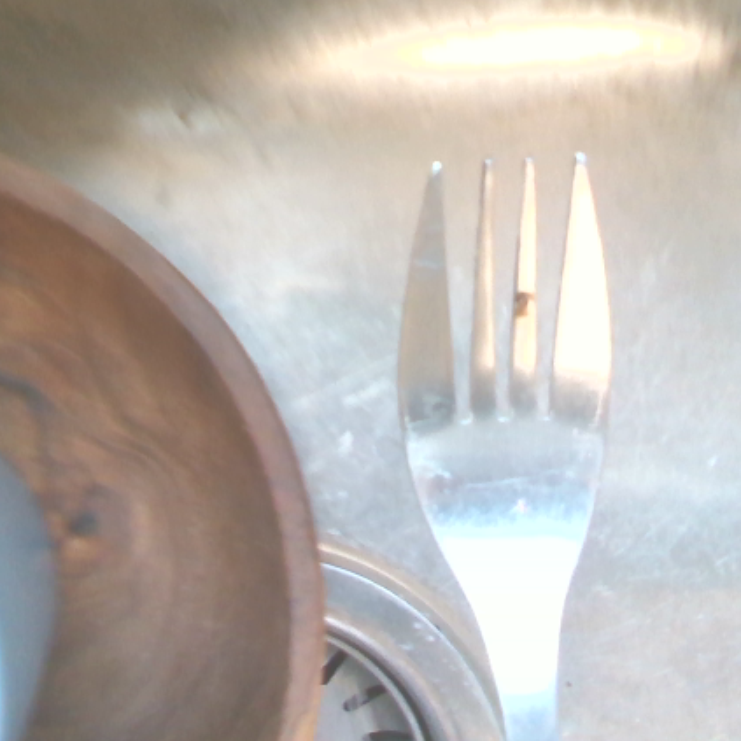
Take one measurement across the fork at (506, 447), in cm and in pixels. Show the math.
Actual size: about 4.2 cm
Edges: (407, 447), (603, 447)
Size in pixels = 603 - 407 = 196 px
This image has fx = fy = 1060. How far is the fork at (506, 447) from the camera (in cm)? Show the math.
Distance from the camera = focal length * actual size / size in pixels = 1060 * 4.2 / 196 = 22.7 cm
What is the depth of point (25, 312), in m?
0.208
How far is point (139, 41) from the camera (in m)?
0.229
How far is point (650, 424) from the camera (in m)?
0.231
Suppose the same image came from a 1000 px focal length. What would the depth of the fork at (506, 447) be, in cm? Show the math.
Distance from the camera = focal length * actual size / size in pixels = 1000 * 4.2 / 196 = 21.4 cm
